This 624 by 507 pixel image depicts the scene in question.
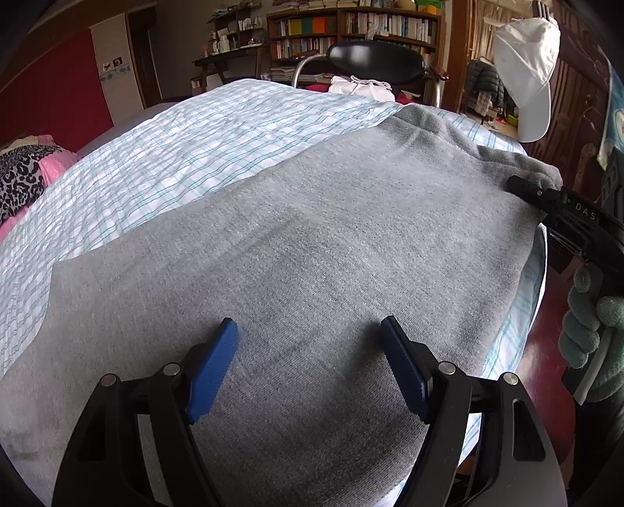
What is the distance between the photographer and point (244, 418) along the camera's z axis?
3.43 inches

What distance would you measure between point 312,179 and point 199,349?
0.497 feet

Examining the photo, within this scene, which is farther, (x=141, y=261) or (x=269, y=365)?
(x=141, y=261)

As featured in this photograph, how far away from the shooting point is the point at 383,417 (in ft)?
0.28

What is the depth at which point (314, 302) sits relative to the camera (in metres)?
0.12

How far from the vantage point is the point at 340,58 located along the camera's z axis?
2.559 feet

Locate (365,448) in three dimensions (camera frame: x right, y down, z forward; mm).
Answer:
(25, 83, 77)

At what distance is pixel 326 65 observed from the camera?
1.64 meters

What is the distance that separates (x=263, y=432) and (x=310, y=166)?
0.20 m

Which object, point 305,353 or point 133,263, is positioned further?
point 133,263

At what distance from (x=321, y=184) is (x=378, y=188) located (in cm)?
4.6

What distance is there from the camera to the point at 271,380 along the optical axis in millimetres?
99

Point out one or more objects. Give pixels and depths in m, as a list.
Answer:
- smooth checked bedsheet (203, 133): 0.372 m
- pants (312, 254): 0.142 m

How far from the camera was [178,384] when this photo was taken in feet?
0.20

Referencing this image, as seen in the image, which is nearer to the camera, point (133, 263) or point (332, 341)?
point (332, 341)

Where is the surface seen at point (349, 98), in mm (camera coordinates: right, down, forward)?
(87, -337, 427)

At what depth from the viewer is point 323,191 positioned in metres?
0.18

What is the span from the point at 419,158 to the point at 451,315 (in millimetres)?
159
